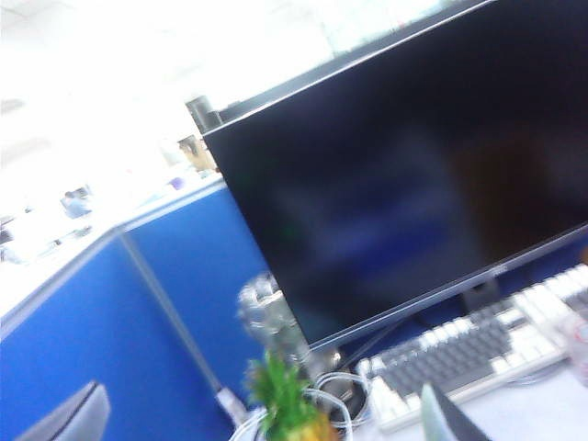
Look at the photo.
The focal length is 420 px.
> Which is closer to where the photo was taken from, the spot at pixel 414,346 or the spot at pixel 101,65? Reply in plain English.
The closer one is the spot at pixel 414,346.
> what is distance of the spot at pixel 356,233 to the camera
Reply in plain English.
0.586m, roughly.
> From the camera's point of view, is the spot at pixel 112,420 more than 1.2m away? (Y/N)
N
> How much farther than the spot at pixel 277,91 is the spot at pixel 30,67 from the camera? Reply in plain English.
The spot at pixel 30,67 is farther by 2.848m.
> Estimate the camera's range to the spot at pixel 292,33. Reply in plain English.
Close to 3.640m.
